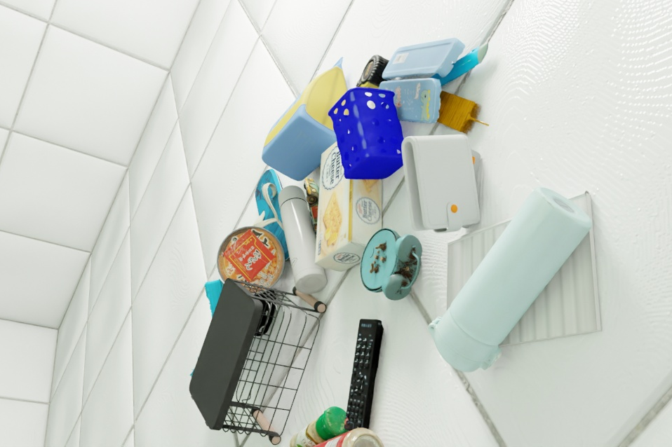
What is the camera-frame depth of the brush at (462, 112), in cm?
86.2
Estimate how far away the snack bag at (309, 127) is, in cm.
121.4
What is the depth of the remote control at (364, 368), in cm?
87.6
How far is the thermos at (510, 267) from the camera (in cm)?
65.8
